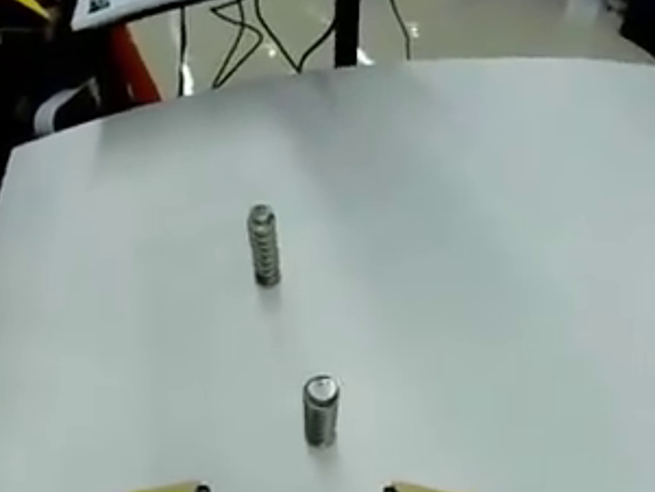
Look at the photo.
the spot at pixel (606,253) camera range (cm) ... 32.4
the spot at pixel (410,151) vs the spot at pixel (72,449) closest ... spot at pixel (72,449)
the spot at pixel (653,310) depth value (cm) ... 28.7
